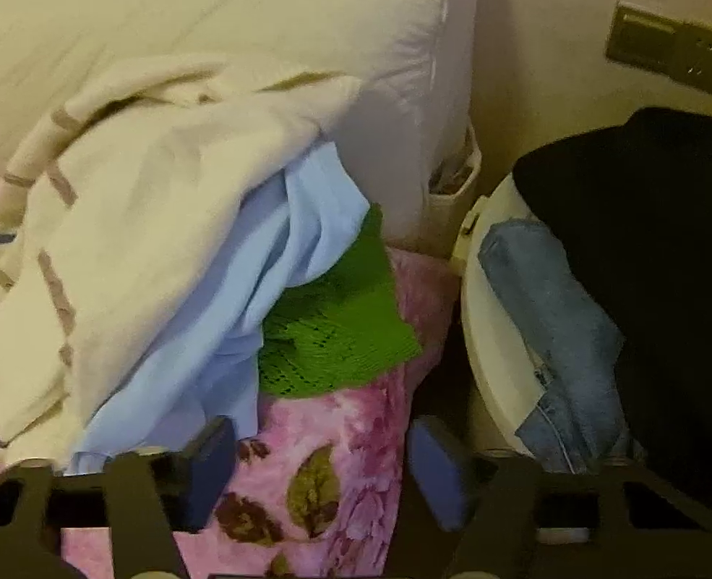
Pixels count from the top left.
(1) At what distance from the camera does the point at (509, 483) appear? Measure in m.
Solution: Around 0.085m.
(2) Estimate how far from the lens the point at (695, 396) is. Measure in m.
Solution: That's 0.319m.
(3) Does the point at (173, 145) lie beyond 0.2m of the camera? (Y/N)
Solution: Y
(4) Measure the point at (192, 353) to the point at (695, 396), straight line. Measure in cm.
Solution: Roughly 36.6cm in a straight line.
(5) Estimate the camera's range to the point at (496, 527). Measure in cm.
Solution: It's 7.0cm away.
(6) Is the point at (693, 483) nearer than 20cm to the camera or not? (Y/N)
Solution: N
